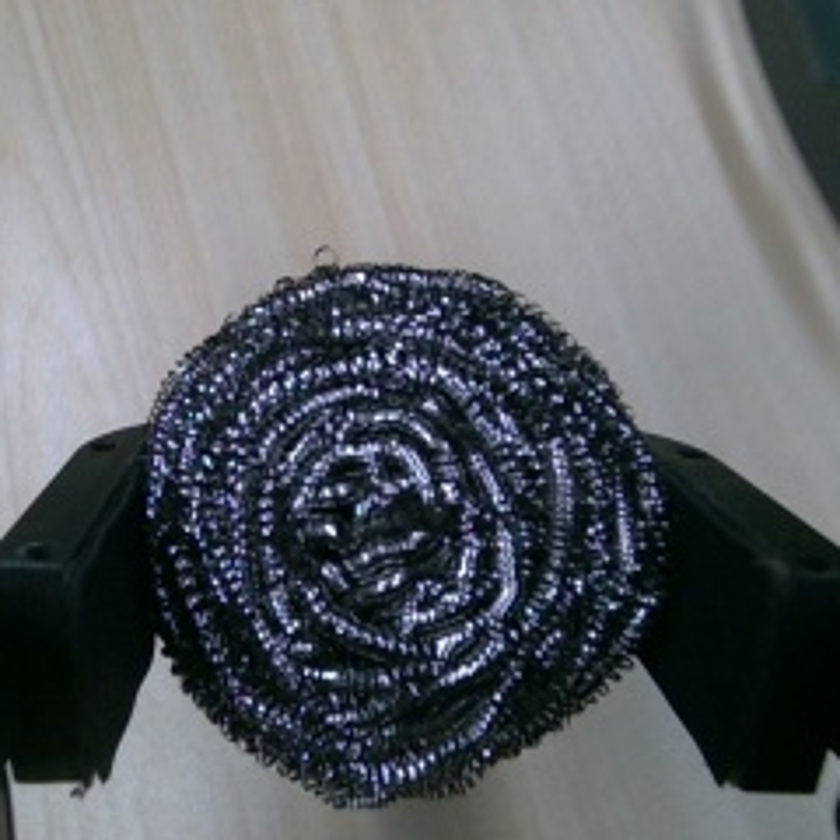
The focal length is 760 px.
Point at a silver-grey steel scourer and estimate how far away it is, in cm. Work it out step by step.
Pixel: (407, 516)
Opposite edges: (187, 686), (598, 364)
Span in the image = √((598 − 187)² + (686 − 364)²) = 522 px
Real span ≈ 5.4 cm
Distance = focal length × real span / span in the image = 760 × 5.4 / 522 = 7.9 cm
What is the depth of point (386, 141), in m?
0.171
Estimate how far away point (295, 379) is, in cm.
7.7
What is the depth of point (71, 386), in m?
0.165
